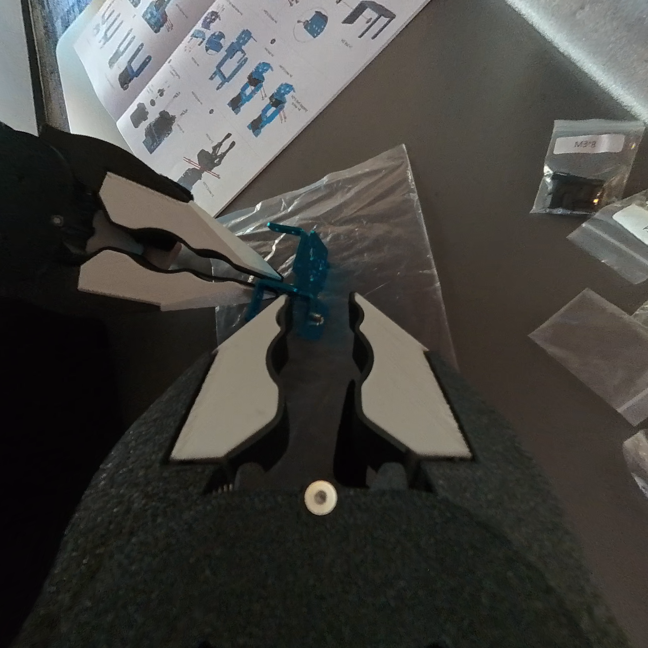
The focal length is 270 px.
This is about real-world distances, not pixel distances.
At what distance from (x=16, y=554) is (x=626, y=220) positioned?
387 millimetres

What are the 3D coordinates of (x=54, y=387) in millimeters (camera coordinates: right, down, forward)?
(-212, 50, 213)

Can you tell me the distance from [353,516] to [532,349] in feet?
0.509

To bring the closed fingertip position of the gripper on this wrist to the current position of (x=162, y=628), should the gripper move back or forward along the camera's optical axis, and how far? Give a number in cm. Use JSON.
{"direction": "back", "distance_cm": 11.5}

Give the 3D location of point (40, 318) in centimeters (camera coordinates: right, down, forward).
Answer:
(-23.4, -0.4, 22.5)

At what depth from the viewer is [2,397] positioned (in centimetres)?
18.4

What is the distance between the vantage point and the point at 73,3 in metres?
2.123

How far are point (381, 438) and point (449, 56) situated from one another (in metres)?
0.268

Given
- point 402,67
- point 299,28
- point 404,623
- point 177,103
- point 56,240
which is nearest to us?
point 404,623

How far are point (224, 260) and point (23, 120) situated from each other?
9.537ft

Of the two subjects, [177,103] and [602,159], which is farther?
[177,103]

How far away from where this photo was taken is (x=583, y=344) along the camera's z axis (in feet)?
0.479

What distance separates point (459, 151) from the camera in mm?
184

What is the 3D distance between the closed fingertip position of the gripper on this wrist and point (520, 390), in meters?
0.123

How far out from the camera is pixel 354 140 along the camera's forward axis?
21.3cm

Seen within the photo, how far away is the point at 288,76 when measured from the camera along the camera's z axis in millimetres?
245

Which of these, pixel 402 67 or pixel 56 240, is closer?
pixel 56 240

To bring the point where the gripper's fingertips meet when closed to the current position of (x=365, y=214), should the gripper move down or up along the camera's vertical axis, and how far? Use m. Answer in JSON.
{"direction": "up", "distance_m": 0.066}

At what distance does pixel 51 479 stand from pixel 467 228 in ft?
1.077

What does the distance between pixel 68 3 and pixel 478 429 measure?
389.6 centimetres

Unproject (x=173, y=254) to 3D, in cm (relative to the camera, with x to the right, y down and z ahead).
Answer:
(-11.0, -5.1, 19.9)

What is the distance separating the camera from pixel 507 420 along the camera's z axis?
15.3 centimetres

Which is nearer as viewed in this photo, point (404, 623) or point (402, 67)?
point (404, 623)

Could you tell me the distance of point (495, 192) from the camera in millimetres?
173

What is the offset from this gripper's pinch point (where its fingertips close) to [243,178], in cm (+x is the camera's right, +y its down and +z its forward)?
(-7.2, -11.7, 9.4)

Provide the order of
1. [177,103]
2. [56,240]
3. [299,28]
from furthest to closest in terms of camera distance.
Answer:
[177,103] > [299,28] > [56,240]

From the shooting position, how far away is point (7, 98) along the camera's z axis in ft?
5.923
